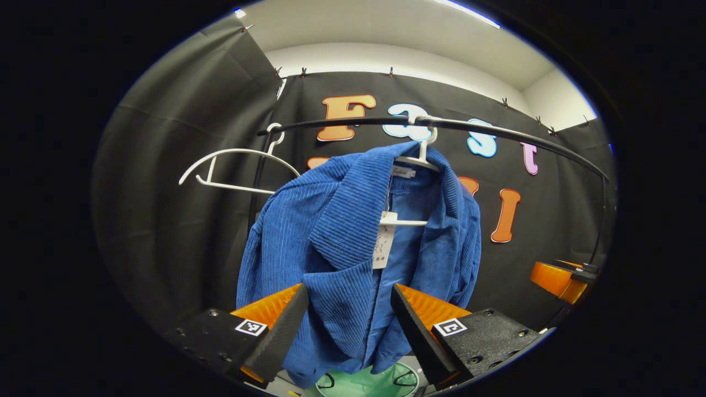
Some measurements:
| the spot at pixel (321, 113) distance from viewpoint | 29.9 inches |
| the blue jacket at (353, 242) observed depth | 6.5 inches |
| the spot at pixel (249, 93) z distance from camera | 22.4 inches |
| estimated depth of the spot at pixel (492, 164) | 24.1 inches |
| nearest to cam (the spot at pixel (371, 175)|the spot at pixel (223, 199)) | the spot at pixel (371, 175) |
| Euclidean the blue jacket at (353, 242)–the spot at pixel (223, 199) | 26.1 inches |
| the spot at pixel (291, 259) distance from the spot at pixel (492, 164) | 34.6 inches |
